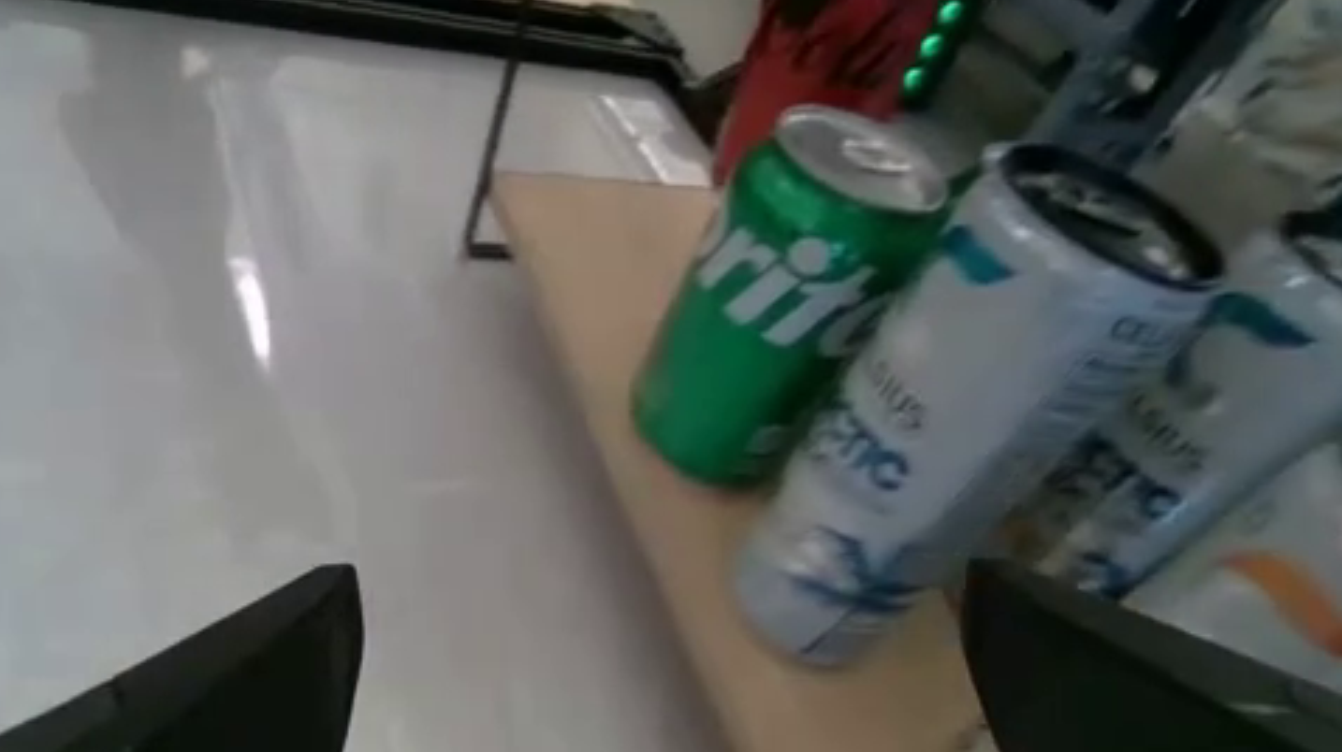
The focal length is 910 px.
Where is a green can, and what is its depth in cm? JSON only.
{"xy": [824, 228], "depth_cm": 26.1}
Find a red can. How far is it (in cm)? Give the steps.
Position in the image: (849, 12)
Edge pixels: (748, 45), (898, 92)
Size in the image = √((898 − 748)² + (92 − 45)²) = 157 px
Physical size ≈ 6.0 cm
Depth = focal length × physical size ÷ size in the image = 910 × 6.0 ÷ 157 = 34.8 cm
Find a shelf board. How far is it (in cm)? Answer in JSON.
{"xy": [838, 733], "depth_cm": 27.7}
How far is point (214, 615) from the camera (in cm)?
29.5
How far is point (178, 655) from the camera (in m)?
0.079
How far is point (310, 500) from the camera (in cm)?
33.8
